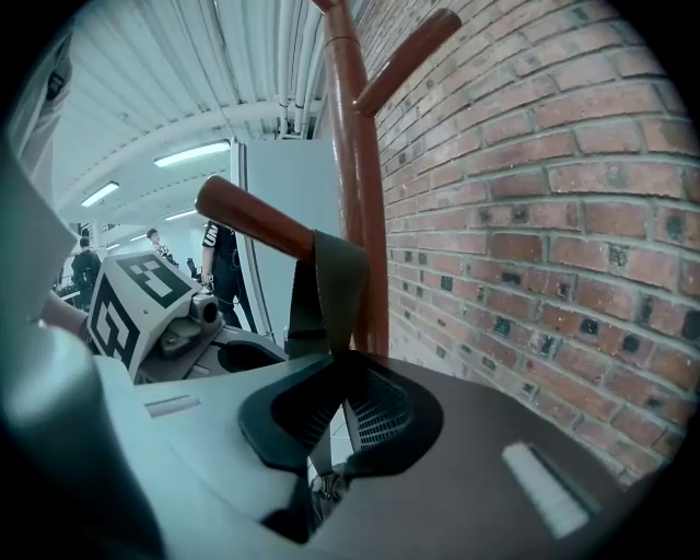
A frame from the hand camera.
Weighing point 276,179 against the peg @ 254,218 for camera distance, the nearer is the peg @ 254,218.
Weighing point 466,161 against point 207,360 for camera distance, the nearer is point 207,360.
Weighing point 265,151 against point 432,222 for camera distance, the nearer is point 432,222.
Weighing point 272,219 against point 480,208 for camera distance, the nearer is point 272,219.
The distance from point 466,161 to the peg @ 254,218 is 0.449 m.
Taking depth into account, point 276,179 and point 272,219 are 0.638 m apart.
